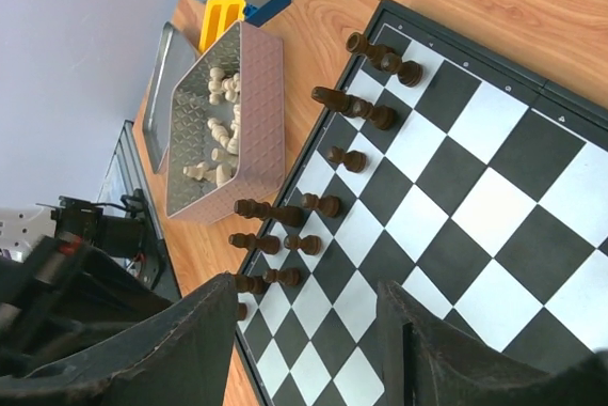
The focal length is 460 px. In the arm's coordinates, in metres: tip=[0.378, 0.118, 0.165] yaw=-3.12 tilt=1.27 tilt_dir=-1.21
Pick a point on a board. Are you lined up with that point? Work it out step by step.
Board: at (564, 234)
Going straight down, the gripper lands at: (498, 307)
Error right in the image ≈ 0.038 m
Error up in the image ≈ 0.031 m
Image right, in the arm's axes = (cos(yaw), sin(yaw)) = (cos(-3.12), sin(-3.12)) = (-1.000, -0.022)
Image up, in the arm's axes = (-sin(yaw), cos(yaw)) = (0.022, -1.000)
Move = error right · image right + error up · image up = 0.038 · (-1.000, -0.022) + 0.031 · (0.022, -1.000) = (-0.037, -0.032) m
Target = tip + move = (0.378, 0.118) + (-0.037, -0.032) = (0.341, 0.086) m
Distance to move = √((-0.037)² + (-0.032)²) = 0.049 m
Lined up (within 0.02 m)? 0.049 ≥ 0.02, so no
